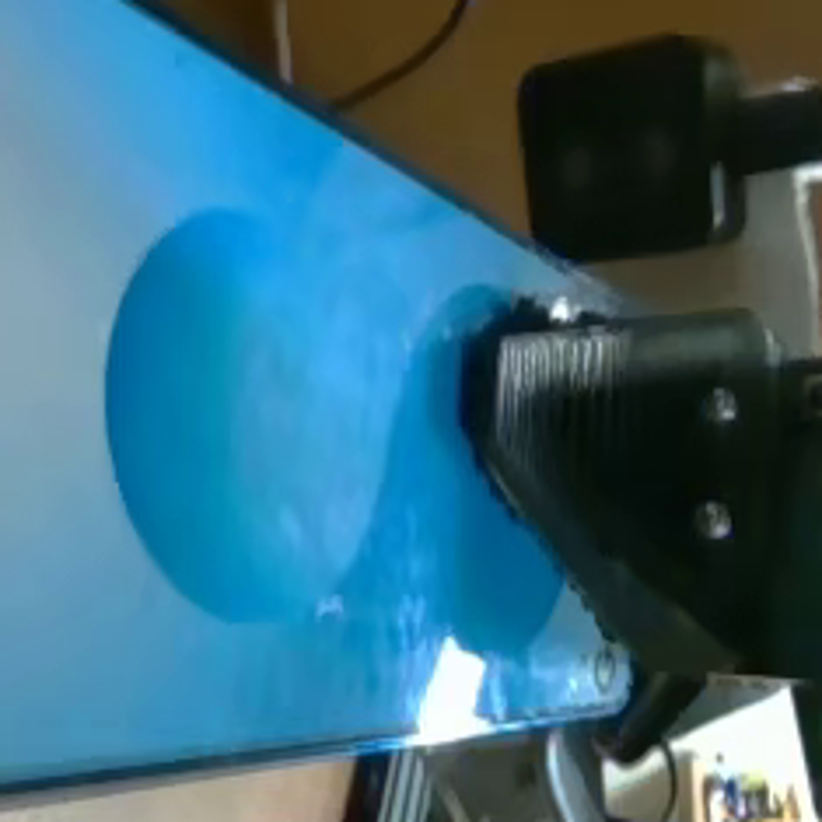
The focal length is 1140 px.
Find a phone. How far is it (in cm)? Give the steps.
Position in the image: (141, 550)
Endpoints: (178, 26), (178, 771)
Span in pixels = 771 − 26 = 745 px
Real span ≈ 7.3 cm
Depth = focal length × real span / span in pixels = 1140 × 7.3 / 745 = 11.2 cm
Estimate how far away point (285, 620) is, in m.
0.128
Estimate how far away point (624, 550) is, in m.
0.193
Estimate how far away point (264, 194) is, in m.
0.124
